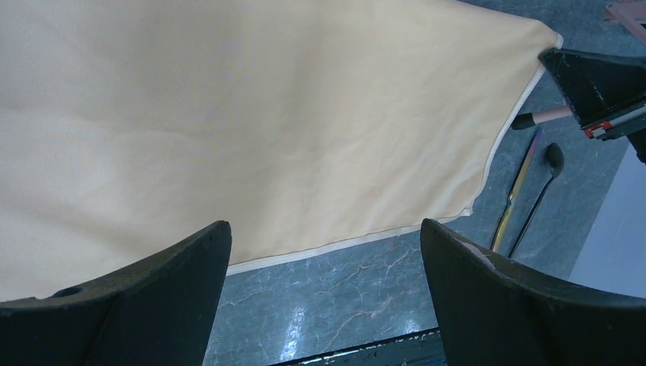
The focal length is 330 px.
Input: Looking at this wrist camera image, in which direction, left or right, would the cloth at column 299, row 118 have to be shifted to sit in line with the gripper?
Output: right
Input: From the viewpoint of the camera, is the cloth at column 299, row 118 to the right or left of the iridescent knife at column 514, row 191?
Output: left
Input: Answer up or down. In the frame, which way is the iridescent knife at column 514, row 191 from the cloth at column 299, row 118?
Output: down
